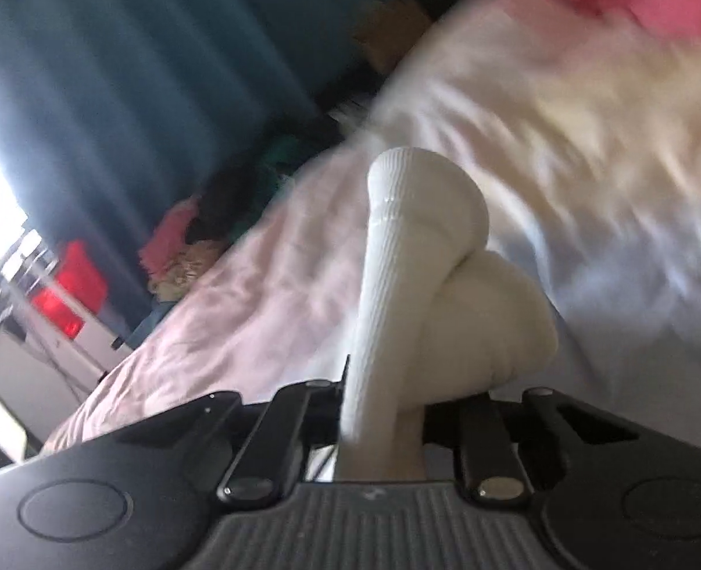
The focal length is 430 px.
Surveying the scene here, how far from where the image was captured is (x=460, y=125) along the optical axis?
1.470ft

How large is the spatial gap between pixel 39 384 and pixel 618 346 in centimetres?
197.7

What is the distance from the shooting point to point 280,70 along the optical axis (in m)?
1.43

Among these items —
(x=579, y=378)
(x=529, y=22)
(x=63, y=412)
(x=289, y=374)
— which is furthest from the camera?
(x=63, y=412)

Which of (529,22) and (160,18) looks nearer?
(529,22)

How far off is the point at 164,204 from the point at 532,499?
159.4 cm

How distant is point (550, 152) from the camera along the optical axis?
347 mm

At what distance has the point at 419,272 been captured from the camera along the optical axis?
90 mm

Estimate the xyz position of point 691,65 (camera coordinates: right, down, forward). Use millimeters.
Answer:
(337, -215, 286)

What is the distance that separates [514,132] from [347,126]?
36.28 inches

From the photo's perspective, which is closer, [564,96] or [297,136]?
[564,96]

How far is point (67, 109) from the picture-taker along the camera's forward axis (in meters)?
1.20

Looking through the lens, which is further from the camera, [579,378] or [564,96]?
[564,96]

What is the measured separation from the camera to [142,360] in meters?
0.55

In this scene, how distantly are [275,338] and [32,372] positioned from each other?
166.1cm

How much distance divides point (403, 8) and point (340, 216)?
113.3cm

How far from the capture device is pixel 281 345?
0.41 metres

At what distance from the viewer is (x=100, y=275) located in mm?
1123

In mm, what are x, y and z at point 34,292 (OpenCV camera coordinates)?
(-895, 35, 978)

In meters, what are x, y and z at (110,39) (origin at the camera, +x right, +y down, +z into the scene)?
(-0.875, -0.854, 1.181)

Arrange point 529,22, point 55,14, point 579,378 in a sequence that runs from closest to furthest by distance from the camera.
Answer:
point 579,378, point 529,22, point 55,14

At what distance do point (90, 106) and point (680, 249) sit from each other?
164.5cm

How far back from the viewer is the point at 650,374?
183mm
